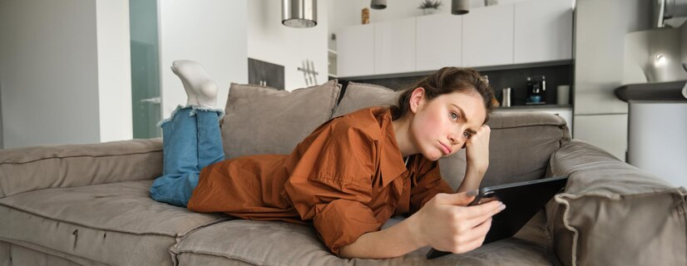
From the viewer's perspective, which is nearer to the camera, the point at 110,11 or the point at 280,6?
the point at 110,11

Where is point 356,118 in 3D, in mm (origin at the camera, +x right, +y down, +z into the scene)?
(31, -35, 1024)

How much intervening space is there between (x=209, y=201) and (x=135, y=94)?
105 inches

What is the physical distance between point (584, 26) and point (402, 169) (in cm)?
371

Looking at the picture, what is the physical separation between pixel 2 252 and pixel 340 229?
1.41m

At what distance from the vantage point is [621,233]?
2.10 ft

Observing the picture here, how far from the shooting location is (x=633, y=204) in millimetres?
639

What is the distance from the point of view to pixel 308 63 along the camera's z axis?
14.9 feet

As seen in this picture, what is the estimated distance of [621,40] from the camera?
379 cm

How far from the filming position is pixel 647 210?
24.9 inches

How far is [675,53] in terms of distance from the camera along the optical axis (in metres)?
3.44

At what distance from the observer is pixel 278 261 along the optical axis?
88cm

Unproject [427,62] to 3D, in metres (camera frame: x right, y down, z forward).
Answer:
(0.99, -0.83, 5.04)

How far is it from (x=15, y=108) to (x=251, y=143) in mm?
3303

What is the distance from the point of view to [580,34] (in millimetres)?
3969

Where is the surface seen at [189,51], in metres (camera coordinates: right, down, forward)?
(-1.35, -0.72, 3.72)

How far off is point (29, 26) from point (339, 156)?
391 cm

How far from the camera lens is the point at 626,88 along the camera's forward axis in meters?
1.25

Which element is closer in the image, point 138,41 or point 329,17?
point 138,41

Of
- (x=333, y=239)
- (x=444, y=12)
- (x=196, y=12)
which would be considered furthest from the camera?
(x=444, y=12)

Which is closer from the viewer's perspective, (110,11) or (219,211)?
(219,211)

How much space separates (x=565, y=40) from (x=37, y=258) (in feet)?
15.0

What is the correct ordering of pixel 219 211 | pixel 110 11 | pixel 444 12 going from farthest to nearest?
pixel 444 12, pixel 110 11, pixel 219 211
